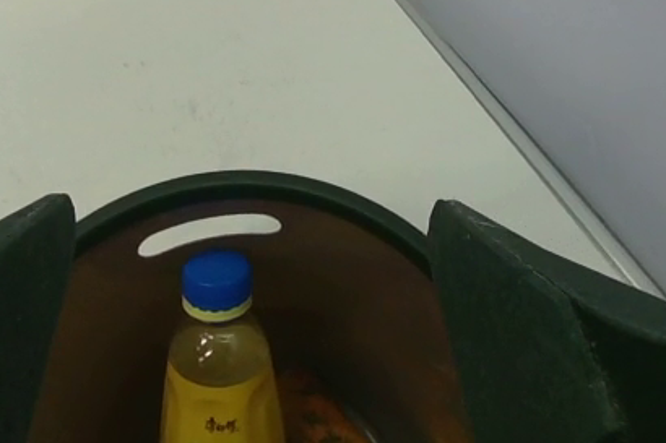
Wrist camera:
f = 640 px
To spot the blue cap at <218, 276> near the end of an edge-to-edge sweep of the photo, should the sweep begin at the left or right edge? Right
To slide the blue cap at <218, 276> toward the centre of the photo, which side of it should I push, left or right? Left
